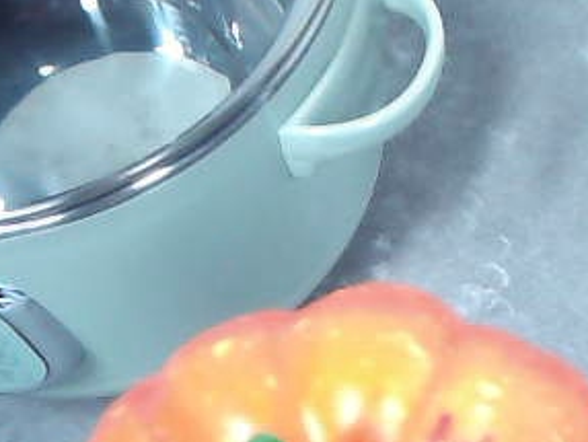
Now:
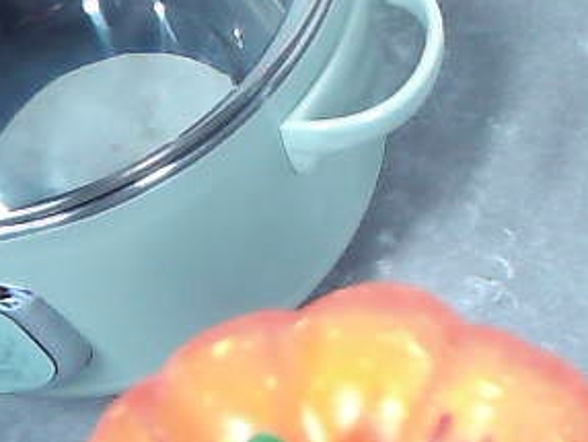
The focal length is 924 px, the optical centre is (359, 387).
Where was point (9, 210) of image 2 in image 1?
[4, 210]
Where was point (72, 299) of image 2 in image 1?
[66, 300]
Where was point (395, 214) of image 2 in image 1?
[392, 220]
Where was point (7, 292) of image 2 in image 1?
out of view
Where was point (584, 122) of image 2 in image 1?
[583, 131]
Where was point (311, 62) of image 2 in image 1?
[311, 67]
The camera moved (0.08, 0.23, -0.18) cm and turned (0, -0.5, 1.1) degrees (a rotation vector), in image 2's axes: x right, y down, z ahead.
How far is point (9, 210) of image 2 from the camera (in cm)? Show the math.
Same point in image 1: (4, 210)
Lens distortion: small
Corrected for the turn = (4, 210) rotated by (0, 0.5, -1.1) degrees = (10, 217)
Disparity in y = 217 − 210 = 7 px, too small to triangulate
Estimated depth ≈ 27.1 cm
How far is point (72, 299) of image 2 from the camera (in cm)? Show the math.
Same point in image 1: (66, 300)
Lens distortion: small
Corrected for the turn = (66, 300) rotated by (0, 0.5, -1.1) degrees = (73, 306)
Disparity in y = 306 − 299 = 7 px, too small to triangulate
Estimated depth ≈ 30.3 cm
